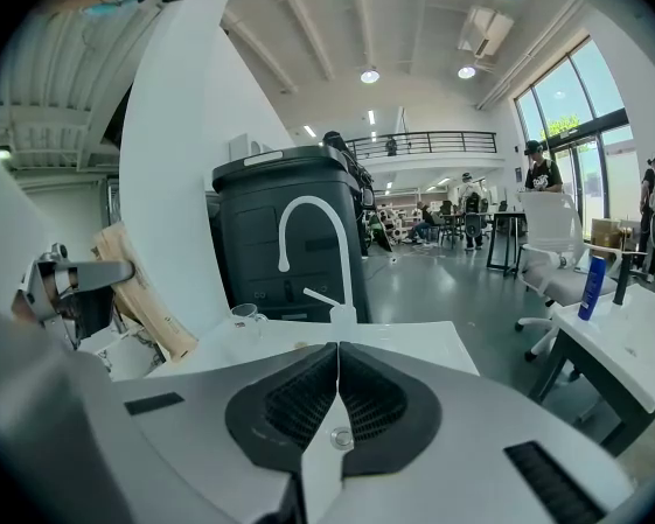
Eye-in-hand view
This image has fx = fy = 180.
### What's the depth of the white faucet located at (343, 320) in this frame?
0.37 metres.

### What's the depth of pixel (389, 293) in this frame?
1.87 metres.

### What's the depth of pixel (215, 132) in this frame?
1.39 metres.

